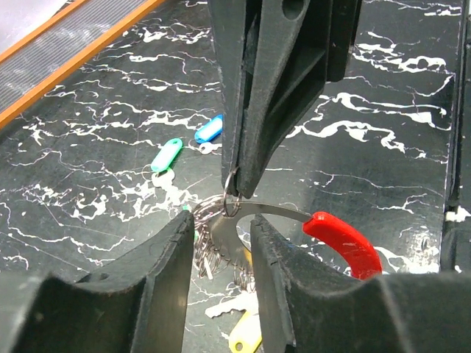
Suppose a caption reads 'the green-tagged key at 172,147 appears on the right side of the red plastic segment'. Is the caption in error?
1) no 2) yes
2) yes
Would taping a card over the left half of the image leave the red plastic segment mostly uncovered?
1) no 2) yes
2) yes
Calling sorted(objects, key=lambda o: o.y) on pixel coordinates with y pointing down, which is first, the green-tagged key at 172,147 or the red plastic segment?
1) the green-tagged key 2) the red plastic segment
1) the green-tagged key
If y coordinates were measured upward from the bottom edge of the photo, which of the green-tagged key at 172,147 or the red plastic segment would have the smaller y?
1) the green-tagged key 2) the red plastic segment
2) the red plastic segment
